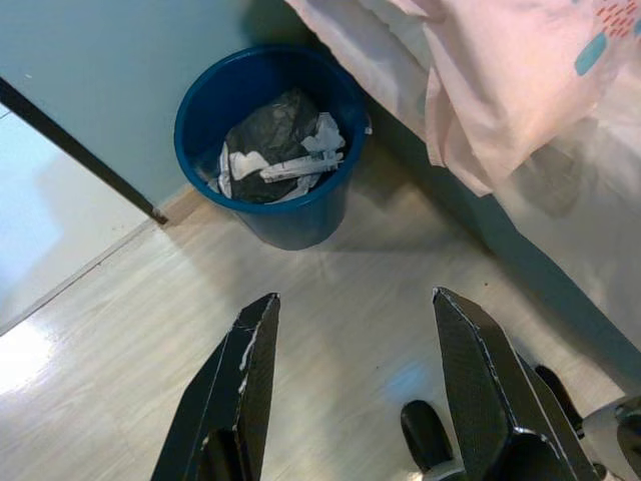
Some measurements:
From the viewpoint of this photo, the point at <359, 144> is 58 centimeters away.
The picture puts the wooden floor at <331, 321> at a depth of 76 centimeters.
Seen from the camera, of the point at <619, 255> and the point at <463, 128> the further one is the point at <619, 255>.
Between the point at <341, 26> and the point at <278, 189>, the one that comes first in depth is the point at <341, 26>.
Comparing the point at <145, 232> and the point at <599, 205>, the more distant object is the point at <145, 232>.
